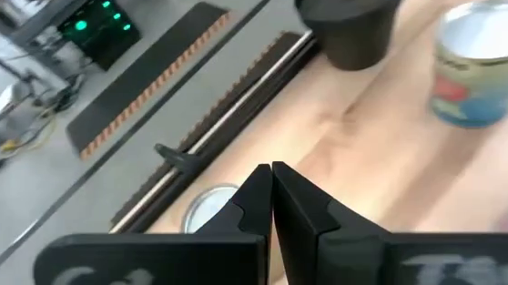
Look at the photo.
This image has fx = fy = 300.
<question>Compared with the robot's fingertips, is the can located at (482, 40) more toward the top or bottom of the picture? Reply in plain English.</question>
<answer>The can located at (482, 40) is nearer the top of the picture than the robot's fingertips.</answer>
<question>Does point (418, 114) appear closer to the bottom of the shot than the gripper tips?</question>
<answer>No.</answer>
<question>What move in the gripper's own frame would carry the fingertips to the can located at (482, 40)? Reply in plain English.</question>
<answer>The end effector reaches the can located at (482, 40) with its fingertips after moving 17.8 cm to the right, 3.9 cm up and 14.1 cm forward.</answer>
